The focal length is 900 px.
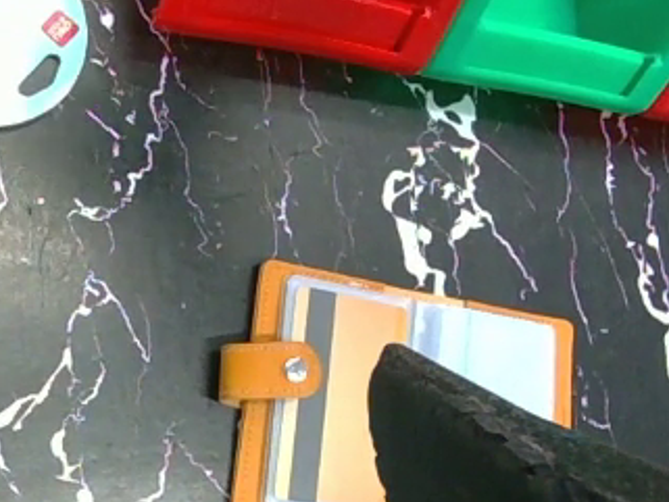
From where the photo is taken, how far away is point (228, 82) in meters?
0.382

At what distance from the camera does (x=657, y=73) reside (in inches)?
17.47

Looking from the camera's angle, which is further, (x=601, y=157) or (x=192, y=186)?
(x=601, y=157)

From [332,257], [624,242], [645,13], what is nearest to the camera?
[332,257]

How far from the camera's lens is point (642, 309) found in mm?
484

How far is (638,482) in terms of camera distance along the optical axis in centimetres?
9.9

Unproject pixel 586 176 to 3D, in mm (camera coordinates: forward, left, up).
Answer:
(479, -118, 36)

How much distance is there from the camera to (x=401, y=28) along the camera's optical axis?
0.381m

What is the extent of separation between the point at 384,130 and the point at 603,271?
0.438ft

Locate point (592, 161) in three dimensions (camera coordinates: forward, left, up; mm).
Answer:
(482, -121, 44)

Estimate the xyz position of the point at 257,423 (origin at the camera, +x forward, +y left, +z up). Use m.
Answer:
(0.360, 0.031, -0.068)

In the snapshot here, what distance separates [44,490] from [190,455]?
60mm

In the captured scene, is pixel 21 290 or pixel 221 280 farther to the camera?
pixel 221 280

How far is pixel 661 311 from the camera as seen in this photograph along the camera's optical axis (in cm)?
49.0

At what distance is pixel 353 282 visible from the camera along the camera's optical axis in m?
0.394

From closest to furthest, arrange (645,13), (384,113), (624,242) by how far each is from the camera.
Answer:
(384,113) < (645,13) < (624,242)

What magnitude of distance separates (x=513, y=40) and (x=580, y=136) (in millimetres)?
93

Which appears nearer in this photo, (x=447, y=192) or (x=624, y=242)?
(x=447, y=192)

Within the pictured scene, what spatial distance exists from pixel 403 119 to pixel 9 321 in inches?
7.96

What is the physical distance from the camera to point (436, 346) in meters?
0.407

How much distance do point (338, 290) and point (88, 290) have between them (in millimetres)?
106

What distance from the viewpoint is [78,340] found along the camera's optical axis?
331mm

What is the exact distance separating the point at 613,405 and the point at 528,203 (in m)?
0.103
